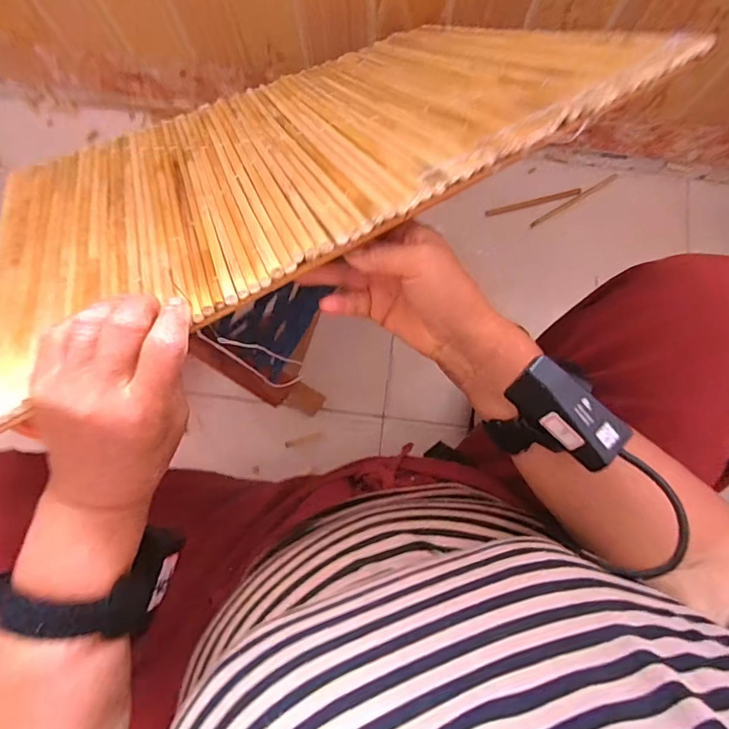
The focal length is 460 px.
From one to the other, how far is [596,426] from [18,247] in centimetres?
48.5

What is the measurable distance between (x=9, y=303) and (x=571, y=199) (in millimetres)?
836

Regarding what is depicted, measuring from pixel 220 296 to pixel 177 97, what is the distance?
2.395 ft

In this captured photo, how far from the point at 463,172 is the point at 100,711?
38.1 centimetres

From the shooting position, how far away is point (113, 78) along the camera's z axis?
835 millimetres

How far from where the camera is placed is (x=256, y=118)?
49.7 centimetres

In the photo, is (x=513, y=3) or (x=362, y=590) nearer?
(x=362, y=590)

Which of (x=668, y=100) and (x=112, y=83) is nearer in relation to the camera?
(x=668, y=100)

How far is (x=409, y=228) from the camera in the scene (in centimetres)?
32.4

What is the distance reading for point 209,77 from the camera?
0.786m

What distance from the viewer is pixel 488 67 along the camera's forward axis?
0.397 metres

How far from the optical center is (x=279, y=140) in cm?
43.6

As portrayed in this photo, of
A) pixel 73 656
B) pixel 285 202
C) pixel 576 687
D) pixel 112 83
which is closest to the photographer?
pixel 576 687

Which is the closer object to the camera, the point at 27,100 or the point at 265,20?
the point at 265,20

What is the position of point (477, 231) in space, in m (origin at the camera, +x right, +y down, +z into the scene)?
(0.203, -0.238, 0.825)

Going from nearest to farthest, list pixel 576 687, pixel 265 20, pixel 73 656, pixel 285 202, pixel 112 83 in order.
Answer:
pixel 576 687
pixel 73 656
pixel 285 202
pixel 265 20
pixel 112 83

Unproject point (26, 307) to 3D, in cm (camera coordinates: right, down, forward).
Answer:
(-25.2, -4.2, 35.5)

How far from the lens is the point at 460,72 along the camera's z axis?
41.2 cm

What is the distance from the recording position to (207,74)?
0.781 metres

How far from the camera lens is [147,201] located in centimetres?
42.5

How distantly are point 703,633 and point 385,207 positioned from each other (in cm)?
27.3

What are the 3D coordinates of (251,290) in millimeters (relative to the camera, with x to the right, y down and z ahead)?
(-70, -46, 290)

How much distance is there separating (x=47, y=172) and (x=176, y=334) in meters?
0.399
